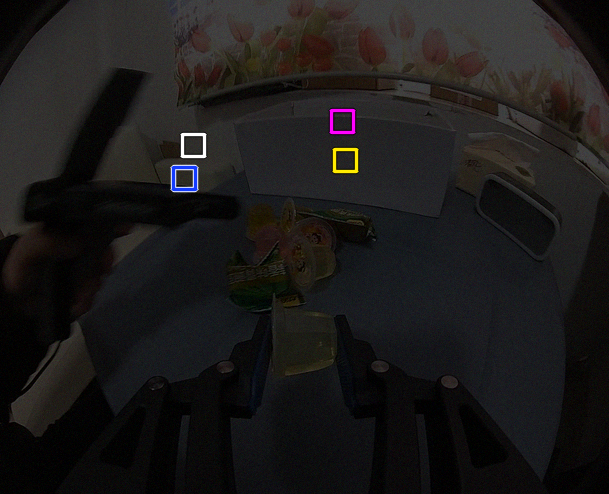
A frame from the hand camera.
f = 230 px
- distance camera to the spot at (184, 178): 0.95 metres.
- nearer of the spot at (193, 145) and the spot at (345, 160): The spot at (345, 160).
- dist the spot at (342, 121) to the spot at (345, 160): 0.05 metres.
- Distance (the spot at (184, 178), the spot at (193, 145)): 0.16 metres.
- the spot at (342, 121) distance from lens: 0.23 metres.
